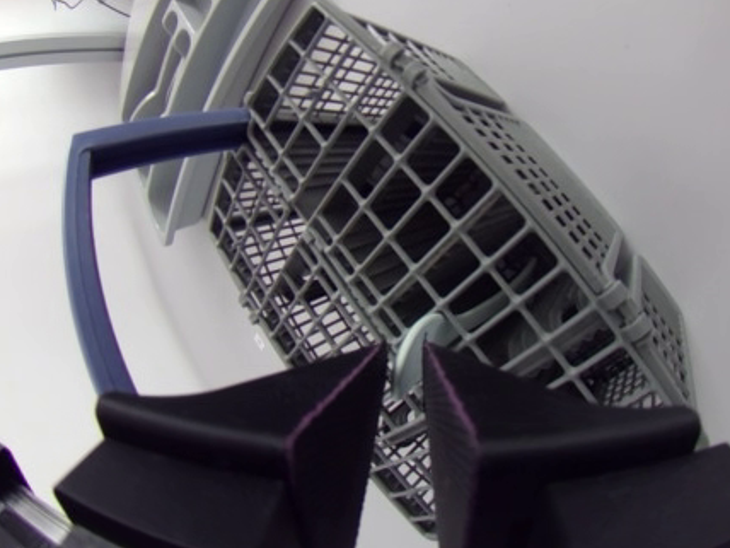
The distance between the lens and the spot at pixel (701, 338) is sixteen centimetres.
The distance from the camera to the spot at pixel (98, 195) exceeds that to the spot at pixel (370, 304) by fifty-seven centimetres.
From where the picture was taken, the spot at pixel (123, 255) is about sixty-nine centimetres away.
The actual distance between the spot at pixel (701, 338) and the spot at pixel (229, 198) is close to twenty-eight centimetres.
